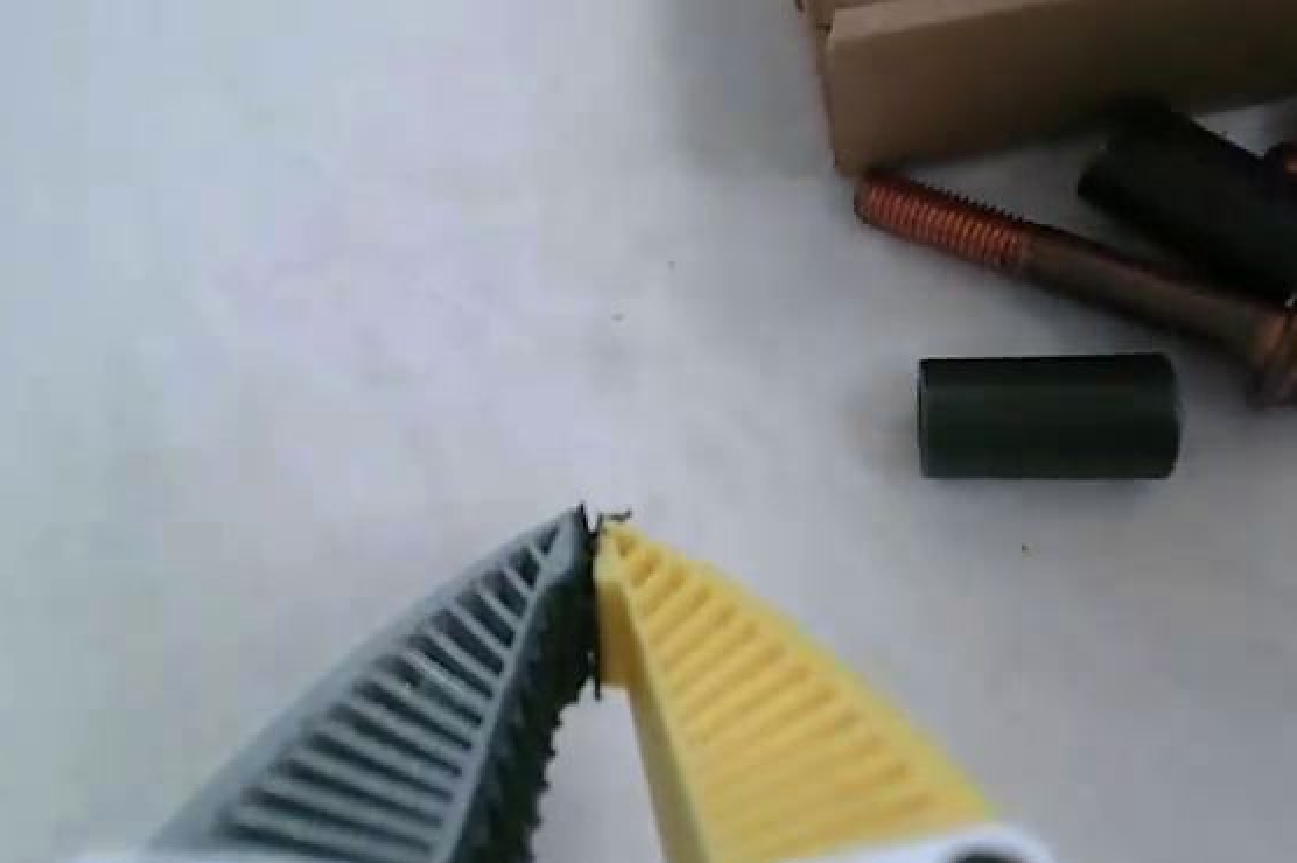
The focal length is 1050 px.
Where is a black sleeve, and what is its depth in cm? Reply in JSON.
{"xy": [1046, 418], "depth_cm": 15.0}
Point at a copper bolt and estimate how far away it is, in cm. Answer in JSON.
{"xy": [1092, 267], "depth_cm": 16.2}
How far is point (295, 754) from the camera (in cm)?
8.7
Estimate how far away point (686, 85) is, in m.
0.20
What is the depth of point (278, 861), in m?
0.08
